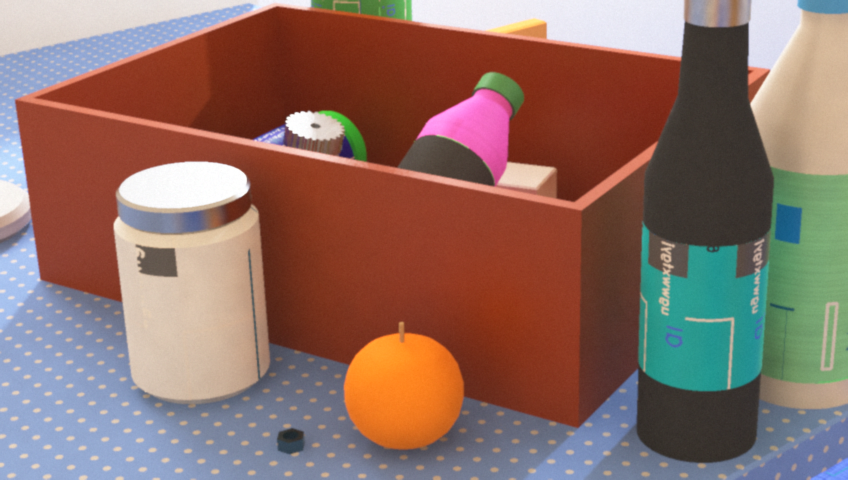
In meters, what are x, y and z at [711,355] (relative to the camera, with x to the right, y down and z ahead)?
(0.136, 0.055, 0.706)

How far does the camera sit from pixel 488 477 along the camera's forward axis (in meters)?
0.72

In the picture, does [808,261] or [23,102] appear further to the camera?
[23,102]

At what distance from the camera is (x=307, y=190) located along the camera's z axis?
0.80m

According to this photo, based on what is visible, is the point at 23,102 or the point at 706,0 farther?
the point at 23,102

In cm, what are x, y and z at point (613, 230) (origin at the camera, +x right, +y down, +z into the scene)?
(9.6, -0.5, 75.4)

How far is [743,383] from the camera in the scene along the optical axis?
0.72 meters

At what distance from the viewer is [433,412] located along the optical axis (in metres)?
0.72

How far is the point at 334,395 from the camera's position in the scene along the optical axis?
802 millimetres

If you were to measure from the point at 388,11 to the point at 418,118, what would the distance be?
0.09 m

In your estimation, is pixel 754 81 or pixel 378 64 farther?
pixel 378 64

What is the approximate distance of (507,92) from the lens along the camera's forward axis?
91.7cm

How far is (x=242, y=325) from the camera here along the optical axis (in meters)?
0.79

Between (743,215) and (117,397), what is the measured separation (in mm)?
349

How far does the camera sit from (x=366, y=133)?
1093 mm

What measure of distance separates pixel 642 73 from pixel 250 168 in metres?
0.28

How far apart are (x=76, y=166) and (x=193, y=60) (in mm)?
161

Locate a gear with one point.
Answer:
(314,133)

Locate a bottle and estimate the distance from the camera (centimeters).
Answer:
(705,251), 68.5 centimeters
